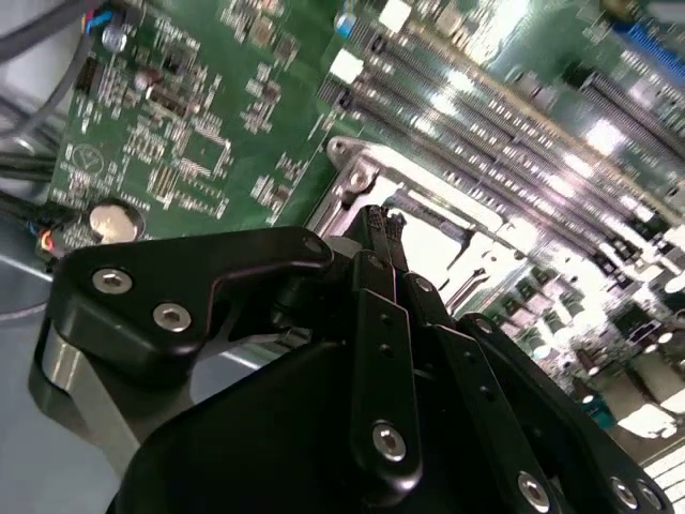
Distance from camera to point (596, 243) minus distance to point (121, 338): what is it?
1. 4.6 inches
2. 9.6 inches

1. 4.6 inches

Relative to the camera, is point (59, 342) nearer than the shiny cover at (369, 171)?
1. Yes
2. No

1. Yes

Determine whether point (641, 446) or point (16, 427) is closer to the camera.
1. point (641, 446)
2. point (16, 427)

2. point (16, 427)

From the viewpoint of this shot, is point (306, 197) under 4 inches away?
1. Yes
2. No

2. No

